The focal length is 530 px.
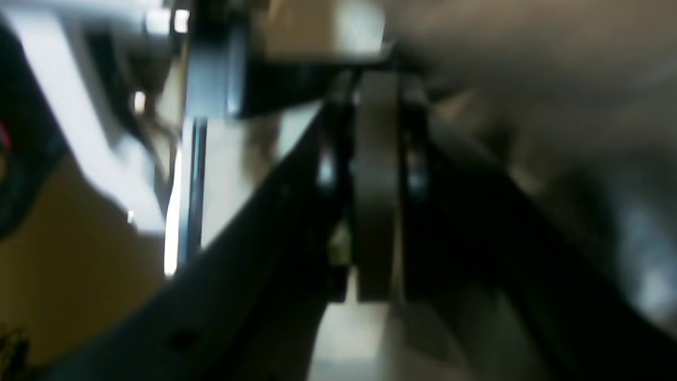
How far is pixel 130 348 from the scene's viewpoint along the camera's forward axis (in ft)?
0.19

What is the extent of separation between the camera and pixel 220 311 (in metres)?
0.06

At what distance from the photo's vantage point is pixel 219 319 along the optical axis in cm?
6.1

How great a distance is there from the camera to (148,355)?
0.06 meters

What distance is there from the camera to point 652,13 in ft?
0.45

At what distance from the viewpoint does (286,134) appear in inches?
9.22
